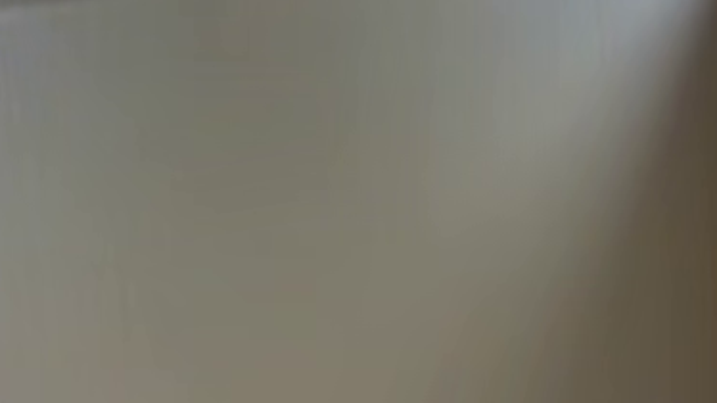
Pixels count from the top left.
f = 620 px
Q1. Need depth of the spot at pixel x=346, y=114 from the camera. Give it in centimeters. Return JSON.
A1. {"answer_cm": 65.4}

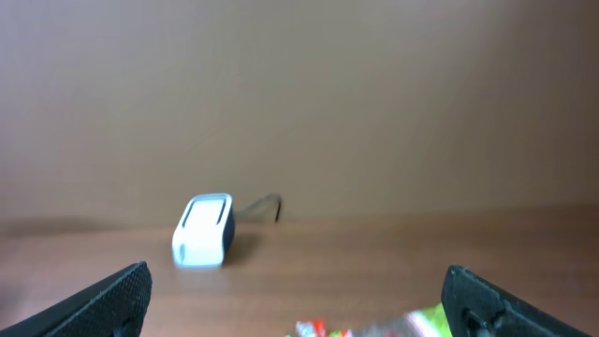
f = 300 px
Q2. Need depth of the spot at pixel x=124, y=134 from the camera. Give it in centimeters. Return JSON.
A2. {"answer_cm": 64.3}

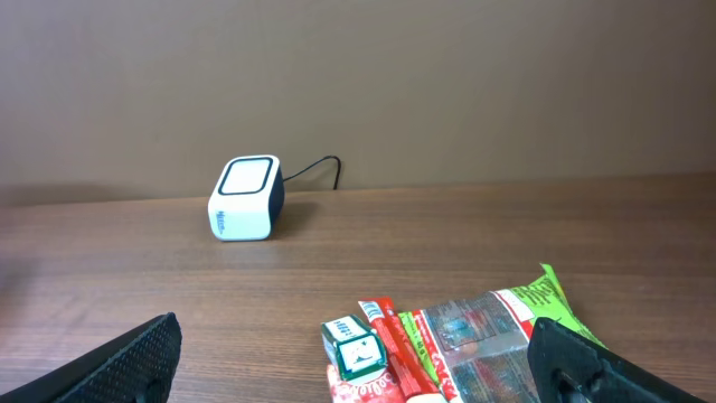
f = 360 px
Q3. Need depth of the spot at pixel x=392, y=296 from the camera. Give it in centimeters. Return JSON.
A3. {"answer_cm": 38.3}

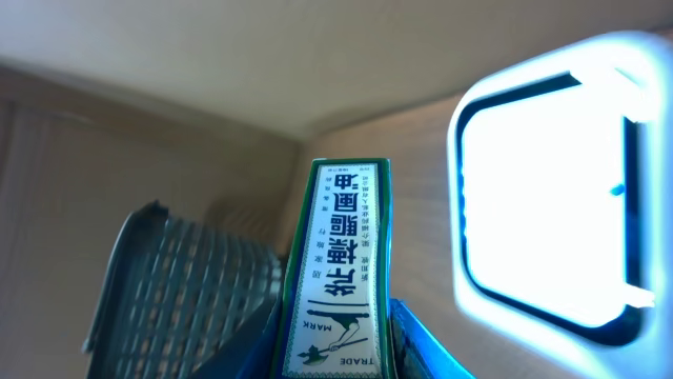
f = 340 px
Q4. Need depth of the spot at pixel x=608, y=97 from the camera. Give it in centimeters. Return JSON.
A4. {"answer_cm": 9.3}

